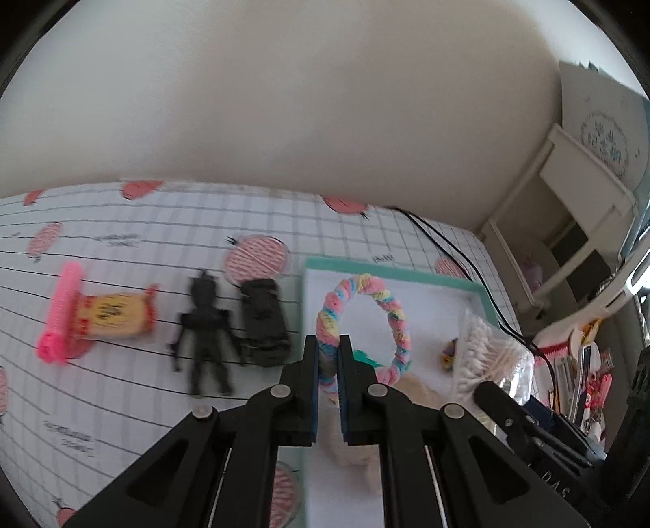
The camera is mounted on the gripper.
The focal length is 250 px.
Is the spot at pixel [354, 439] at less than 5 cm from the camera? Return a boolean.
=> false
Could you estimate how far the yellow packet at [116, 317] is from the camera?
=> 14.4 cm
I'd like the distance from the camera to the spot at pixel [248, 129].
=> 30.9 cm
quick q: the spot at pixel [200, 115] under 10 cm from the cam? Return a boolean.
=> false
